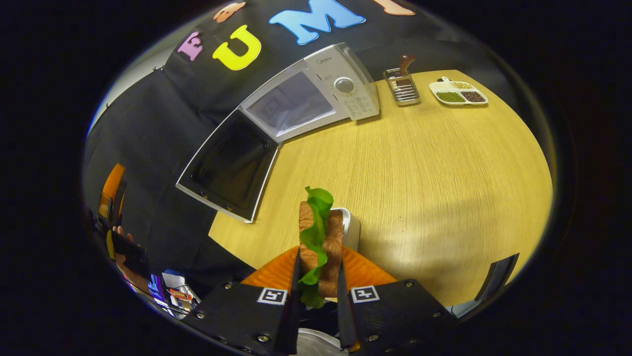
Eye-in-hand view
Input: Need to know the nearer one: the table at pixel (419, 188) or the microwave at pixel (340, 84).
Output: The table.
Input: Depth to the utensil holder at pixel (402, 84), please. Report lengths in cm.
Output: 27.9cm.
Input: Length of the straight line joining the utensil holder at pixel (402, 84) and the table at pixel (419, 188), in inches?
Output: 11.7in.
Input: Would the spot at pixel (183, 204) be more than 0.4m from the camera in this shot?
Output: Yes.
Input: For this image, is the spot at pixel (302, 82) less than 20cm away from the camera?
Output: No.
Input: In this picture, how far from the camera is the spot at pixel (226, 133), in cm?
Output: 39.3cm.
